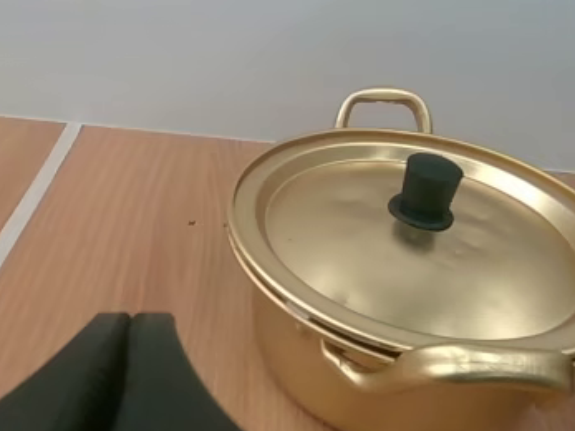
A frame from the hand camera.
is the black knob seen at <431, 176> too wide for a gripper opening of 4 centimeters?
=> no
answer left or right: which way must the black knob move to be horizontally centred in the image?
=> left
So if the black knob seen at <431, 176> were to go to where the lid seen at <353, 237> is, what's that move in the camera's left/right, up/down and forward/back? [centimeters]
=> left: 3.1 centimeters; down: 2.5 centimeters; forward: 0.5 centimeters
